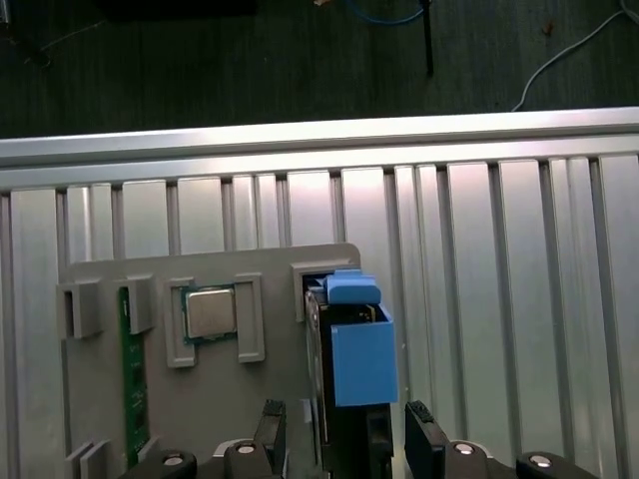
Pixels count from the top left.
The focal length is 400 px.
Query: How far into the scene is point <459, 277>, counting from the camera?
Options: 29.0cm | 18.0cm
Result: 29.0cm
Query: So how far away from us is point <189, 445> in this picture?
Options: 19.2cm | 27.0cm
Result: 27.0cm
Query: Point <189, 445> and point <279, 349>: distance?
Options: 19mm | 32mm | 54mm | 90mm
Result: 90mm
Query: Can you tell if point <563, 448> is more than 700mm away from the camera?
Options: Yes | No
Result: No
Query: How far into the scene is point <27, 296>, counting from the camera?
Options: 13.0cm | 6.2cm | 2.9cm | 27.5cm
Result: 27.5cm
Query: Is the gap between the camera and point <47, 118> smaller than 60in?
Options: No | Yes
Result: Yes
